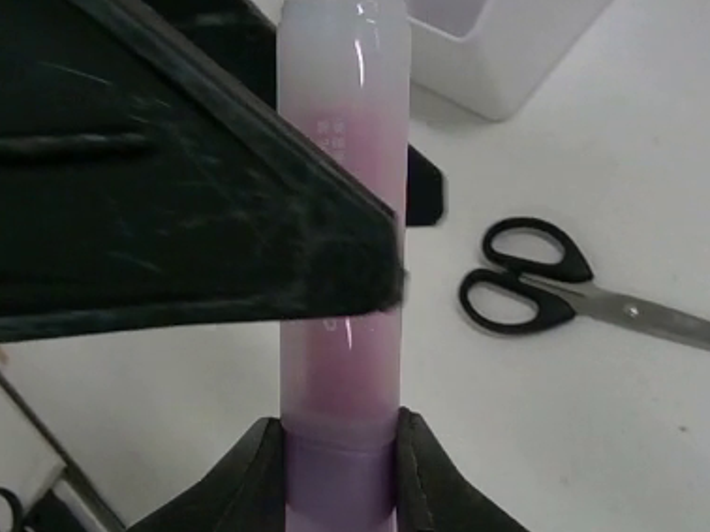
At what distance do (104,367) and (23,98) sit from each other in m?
0.425

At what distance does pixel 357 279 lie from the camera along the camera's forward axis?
9.6 cm

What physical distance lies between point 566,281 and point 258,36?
22.9 centimetres

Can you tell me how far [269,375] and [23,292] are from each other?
0.338m

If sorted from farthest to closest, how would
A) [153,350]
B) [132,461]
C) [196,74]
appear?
[153,350]
[132,461]
[196,74]

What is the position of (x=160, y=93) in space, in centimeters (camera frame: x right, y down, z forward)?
(-2.3, -2.0, 9.0)

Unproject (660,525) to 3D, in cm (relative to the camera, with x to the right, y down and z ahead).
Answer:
(13.0, 11.0, 30.3)

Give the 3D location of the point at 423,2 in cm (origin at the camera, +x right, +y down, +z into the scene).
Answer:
(4.2, -15.9, 46.6)

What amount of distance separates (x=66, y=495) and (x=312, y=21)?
16.02 inches

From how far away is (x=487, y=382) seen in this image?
14.42 inches

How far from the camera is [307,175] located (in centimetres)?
9.4

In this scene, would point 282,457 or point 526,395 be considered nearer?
point 282,457

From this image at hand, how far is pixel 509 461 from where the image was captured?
13.50 inches

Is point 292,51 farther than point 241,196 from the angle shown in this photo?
Yes

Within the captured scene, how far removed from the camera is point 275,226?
0.094 metres

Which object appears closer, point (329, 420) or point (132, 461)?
point (329, 420)

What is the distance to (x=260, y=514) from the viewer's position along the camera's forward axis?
4.00 inches

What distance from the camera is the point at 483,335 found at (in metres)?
0.379

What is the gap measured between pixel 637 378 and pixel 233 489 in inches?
10.99

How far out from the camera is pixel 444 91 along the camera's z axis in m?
0.449

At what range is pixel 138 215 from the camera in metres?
0.093

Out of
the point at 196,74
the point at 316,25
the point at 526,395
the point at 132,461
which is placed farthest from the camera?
the point at 132,461

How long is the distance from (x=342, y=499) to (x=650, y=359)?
24.3cm
